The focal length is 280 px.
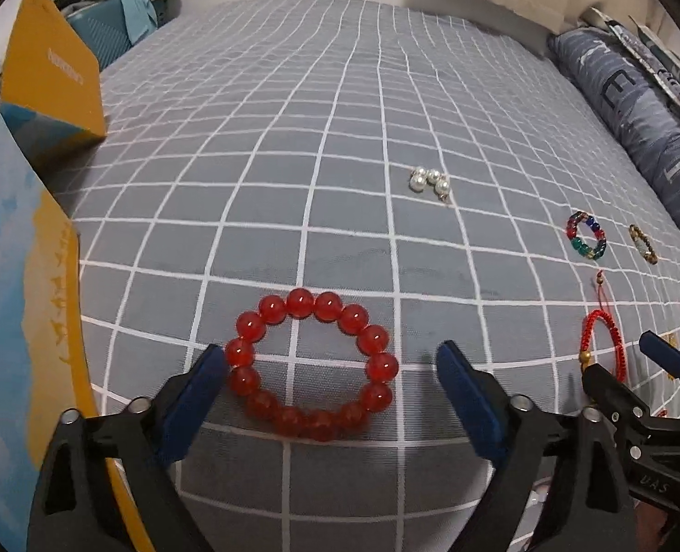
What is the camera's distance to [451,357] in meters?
0.098

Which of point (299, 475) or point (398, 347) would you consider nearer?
point (299, 475)

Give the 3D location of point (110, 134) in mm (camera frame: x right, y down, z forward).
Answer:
(-271, -169, 222)

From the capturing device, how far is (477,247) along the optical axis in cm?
16.5

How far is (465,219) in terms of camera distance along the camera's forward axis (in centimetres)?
17.7

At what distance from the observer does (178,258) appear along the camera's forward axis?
142 mm

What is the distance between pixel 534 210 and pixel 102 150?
43.1 cm

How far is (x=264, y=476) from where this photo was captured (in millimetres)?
94

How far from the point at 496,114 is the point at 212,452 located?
46.5cm

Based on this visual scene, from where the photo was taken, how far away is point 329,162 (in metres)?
0.194

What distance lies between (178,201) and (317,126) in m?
0.134

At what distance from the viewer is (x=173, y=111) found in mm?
244

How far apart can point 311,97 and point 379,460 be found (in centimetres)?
32.0

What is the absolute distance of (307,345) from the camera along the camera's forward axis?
12.7 cm

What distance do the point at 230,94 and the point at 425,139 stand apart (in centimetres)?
22.9

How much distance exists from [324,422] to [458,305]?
90 millimetres

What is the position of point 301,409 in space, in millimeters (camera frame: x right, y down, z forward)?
(-16, 57, 111)

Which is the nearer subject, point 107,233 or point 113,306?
point 113,306

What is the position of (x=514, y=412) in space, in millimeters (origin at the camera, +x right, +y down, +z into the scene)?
(51, 40, 64)

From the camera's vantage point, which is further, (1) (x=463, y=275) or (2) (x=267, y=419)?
(1) (x=463, y=275)

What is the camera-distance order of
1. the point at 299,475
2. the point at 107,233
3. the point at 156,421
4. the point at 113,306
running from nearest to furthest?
the point at 156,421, the point at 299,475, the point at 113,306, the point at 107,233

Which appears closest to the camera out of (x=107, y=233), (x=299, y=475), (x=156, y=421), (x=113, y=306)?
(x=156, y=421)

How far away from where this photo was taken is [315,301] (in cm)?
13.5
